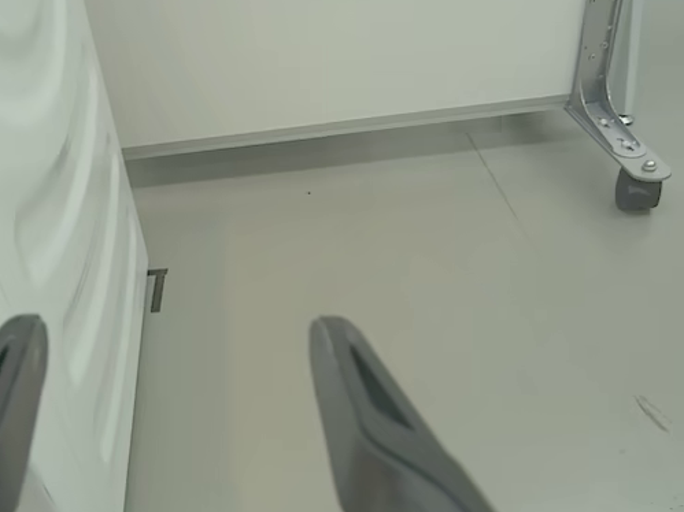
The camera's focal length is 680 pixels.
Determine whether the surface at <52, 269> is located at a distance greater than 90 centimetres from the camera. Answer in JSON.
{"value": false}
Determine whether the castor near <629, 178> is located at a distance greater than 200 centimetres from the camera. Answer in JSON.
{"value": false}
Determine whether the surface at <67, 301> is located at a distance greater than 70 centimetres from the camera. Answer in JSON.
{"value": false}
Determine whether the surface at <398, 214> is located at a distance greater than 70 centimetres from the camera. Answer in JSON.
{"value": true}
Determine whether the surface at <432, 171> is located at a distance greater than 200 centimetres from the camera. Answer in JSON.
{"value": false}
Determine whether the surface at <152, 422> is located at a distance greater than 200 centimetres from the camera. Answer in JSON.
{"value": false}
